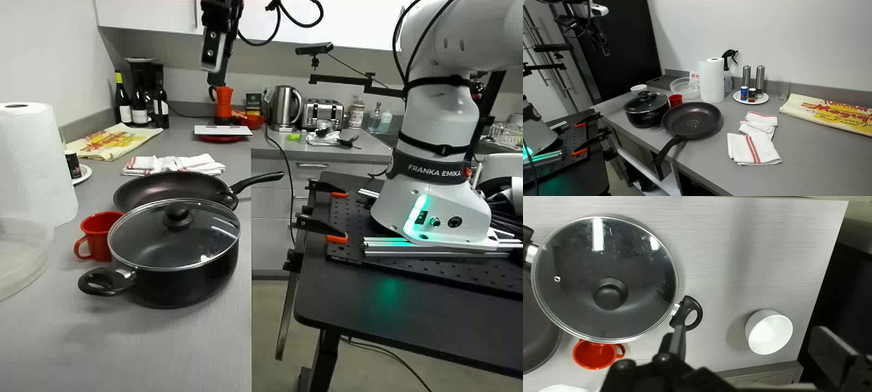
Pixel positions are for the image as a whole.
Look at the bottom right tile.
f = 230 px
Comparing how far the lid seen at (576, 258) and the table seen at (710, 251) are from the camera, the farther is the table.
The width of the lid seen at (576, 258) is 25.4 cm.
